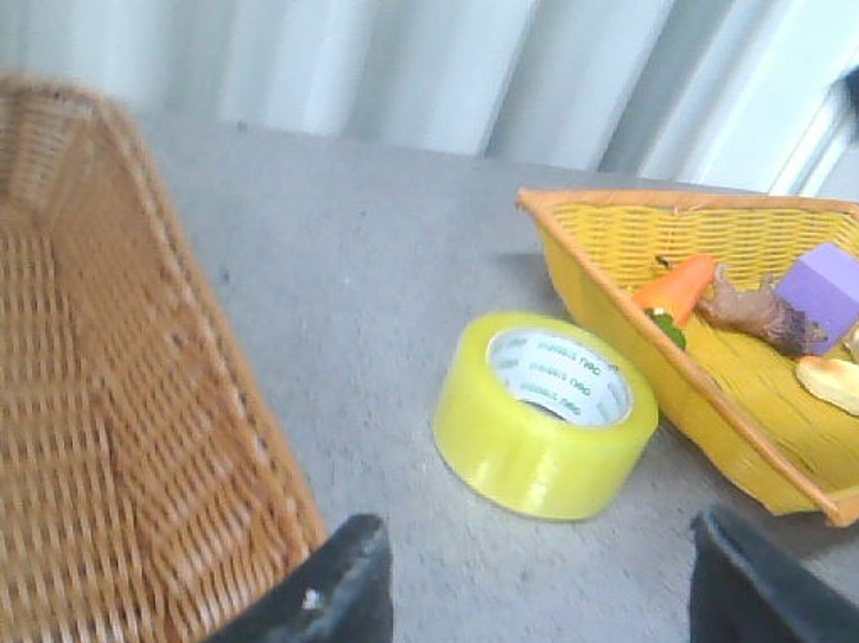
1. If someone looks at a mirrored copy of this photo, which side, left or right, should they search for the yellow basket at (x=760, y=434)?
A. right
B. left
B. left
2. Turning the photo upside down by spinning it 180 degrees, on which side would the yellow basket at (x=760, y=434) appear, right or left?
A. left
B. right
A. left
